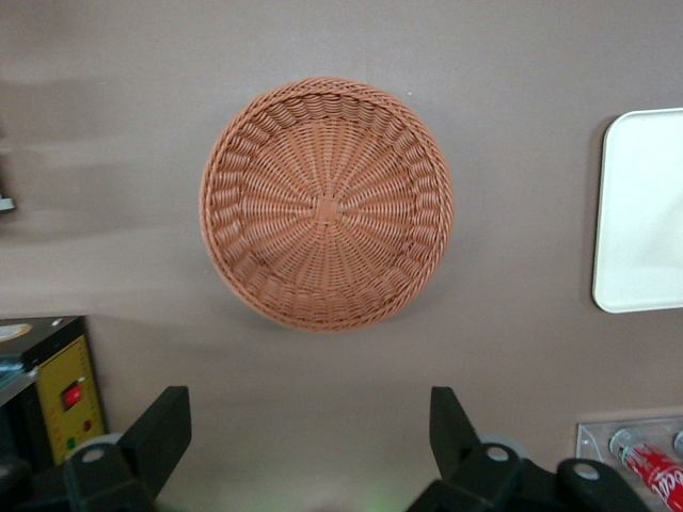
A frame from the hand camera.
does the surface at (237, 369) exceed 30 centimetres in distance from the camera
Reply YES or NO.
YES.
